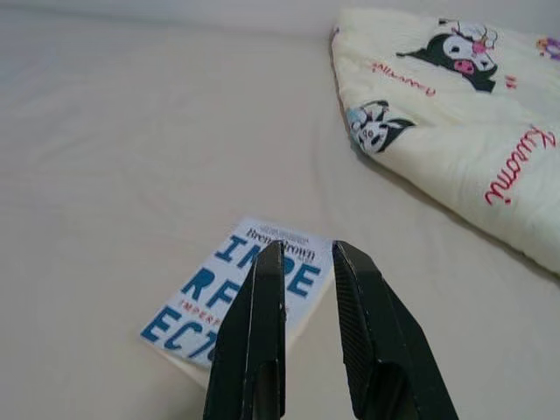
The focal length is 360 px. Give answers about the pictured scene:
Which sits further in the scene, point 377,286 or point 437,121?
point 437,121

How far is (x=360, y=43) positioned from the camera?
2.569 feet

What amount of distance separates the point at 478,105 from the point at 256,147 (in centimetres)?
42.7

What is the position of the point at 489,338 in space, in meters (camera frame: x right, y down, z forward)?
(0.240, 0.153, 0.410)

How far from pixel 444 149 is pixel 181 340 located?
42.3 cm

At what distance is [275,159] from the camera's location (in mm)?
576

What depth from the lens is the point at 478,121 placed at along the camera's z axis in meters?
0.622

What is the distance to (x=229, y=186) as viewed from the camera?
1.728 feet

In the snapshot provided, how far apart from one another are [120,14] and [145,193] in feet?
2.001

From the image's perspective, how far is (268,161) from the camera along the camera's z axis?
57.3 cm

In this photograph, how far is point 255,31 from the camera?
2.910 feet

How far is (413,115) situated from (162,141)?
0.414m

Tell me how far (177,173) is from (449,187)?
0.395m

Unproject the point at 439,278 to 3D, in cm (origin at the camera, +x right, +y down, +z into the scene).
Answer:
(20.3, 9.3, 45.6)

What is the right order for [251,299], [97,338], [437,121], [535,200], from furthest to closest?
[437,121] → [535,200] → [97,338] → [251,299]

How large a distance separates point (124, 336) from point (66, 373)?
0.191 feet

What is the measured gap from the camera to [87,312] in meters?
0.385

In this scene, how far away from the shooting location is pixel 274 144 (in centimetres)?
60.2

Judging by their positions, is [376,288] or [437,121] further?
[437,121]

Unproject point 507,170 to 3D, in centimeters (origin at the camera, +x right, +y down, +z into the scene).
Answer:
(30.3, -4.8, 47.8)

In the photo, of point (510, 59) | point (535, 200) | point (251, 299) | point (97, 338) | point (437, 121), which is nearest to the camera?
point (251, 299)

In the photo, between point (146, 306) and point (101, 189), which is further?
point (101, 189)

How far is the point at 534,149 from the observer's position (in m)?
0.492
